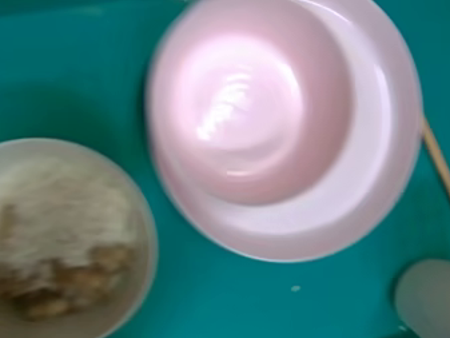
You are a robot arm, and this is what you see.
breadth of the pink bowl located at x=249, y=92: 12.0 centimetres.
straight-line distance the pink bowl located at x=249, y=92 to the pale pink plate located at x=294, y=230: 9.9 centimetres.
